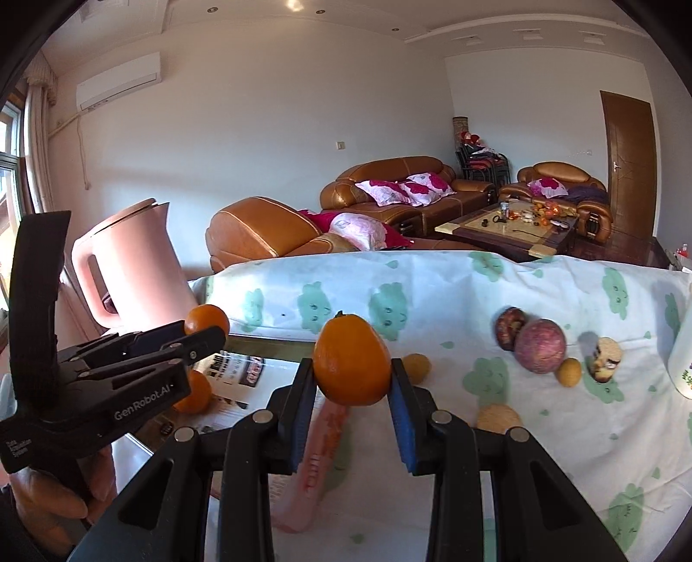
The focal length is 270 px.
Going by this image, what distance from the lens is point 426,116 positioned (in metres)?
3.094

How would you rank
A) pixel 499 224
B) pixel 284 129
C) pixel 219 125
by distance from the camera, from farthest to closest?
pixel 284 129, pixel 219 125, pixel 499 224

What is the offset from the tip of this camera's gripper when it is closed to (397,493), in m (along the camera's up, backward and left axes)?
(-0.091, -0.007, -0.030)

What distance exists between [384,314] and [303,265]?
12.6cm

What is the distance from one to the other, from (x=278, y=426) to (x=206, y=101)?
2600 mm

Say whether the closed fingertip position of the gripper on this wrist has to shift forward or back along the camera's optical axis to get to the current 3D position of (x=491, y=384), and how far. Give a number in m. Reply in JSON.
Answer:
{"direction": "forward", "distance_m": 0.068}

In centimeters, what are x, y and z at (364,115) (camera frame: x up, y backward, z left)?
(212.1, -256.4, -18.1)

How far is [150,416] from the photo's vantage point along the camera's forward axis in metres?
0.089

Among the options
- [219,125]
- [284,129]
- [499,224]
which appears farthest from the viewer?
[284,129]

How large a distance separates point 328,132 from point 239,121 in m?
0.960

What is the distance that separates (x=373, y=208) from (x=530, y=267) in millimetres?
2025

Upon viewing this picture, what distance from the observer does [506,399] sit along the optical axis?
0.180 metres

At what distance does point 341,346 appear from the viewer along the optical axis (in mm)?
107

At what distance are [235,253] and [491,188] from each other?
124.28 inches

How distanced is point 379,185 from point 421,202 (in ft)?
1.407

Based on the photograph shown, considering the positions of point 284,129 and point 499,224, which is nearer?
point 499,224

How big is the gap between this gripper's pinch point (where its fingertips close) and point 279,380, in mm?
141

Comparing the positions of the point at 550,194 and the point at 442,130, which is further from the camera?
the point at 442,130

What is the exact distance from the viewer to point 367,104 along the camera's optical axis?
253.3cm

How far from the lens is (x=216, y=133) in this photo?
1.763 metres

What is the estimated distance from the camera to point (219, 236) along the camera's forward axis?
1.485 m

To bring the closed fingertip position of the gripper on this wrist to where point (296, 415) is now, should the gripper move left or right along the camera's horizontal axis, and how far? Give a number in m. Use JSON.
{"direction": "left", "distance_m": 0.017}

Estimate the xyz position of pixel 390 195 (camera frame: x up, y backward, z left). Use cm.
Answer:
(91.0, -222.5, -36.9)

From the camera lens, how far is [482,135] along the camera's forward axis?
10.825 feet

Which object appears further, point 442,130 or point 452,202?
point 442,130

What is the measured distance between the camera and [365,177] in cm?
248.6

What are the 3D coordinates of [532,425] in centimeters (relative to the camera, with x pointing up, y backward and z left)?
(-9.8, -15.1, -14.1)
